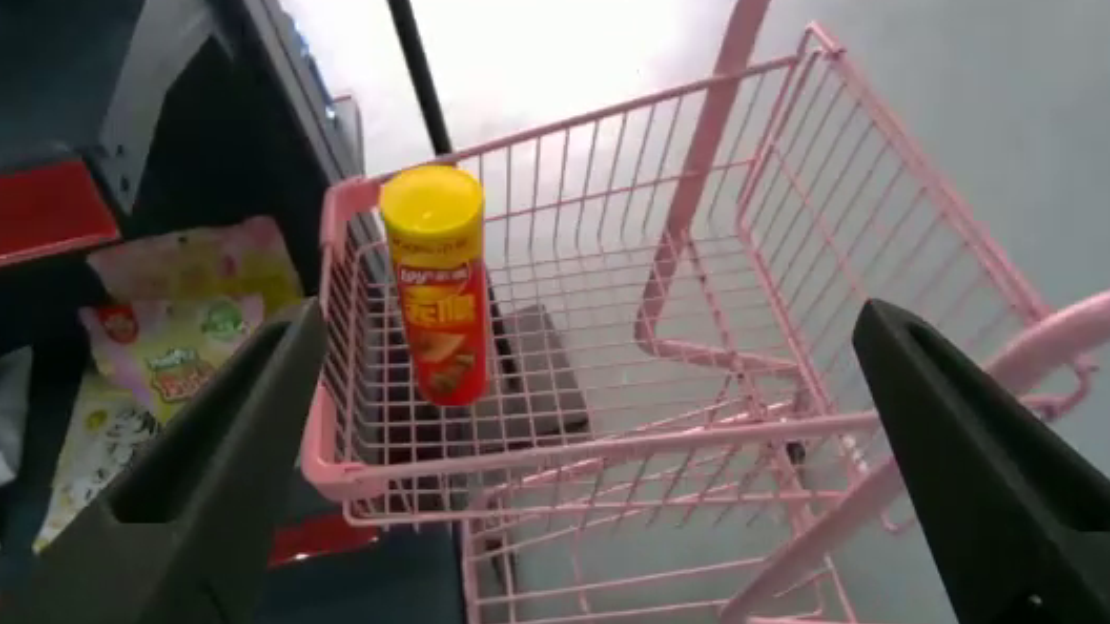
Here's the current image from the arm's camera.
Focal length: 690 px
Planning a pinch grasp on the can located at <432, 202>: how wide is it in cm? Return JSON.
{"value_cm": 6.3}
What is the distance between the camera and the can located at <432, 202> in cm? Return JSON.
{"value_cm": 45.4}
